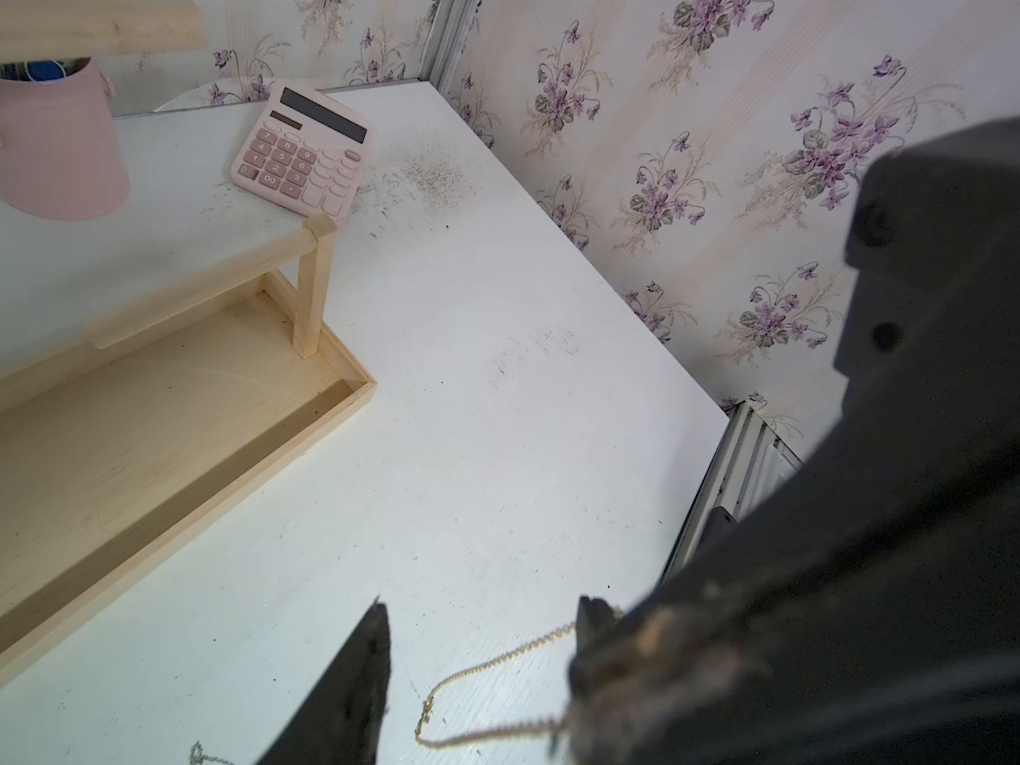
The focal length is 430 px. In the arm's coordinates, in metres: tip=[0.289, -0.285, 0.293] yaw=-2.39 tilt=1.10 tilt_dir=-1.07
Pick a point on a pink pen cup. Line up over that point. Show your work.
Pink pen cup: at (41, 131)
Spot straight below the gripper: (490, 620)
Offset right in the image ≈ -0.260 m
Offset up in the image ≈ 0.295 m
Image right, in the arm's axes = (cos(yaw), sin(yaw)) = (cos(-2.39), sin(-2.39)) = (-0.731, -0.683)
Image up, in the arm's axes = (-sin(yaw), cos(yaw)) = (0.683, -0.731)
Move = offset right × image right + offset up × image up = -0.260 × (-0.731, -0.683) + 0.295 × (0.683, -0.731) = (0.392, -0.038) m
New position = tip + move = (0.289, -0.285) + (0.392, -0.038) = (0.681, -0.323) m
Length of the move = √(0.392² + (-0.038)²) = 0.394 m
Lined up to begin with (within 0.02 m)? 0.394 ≥ 0.02, so no
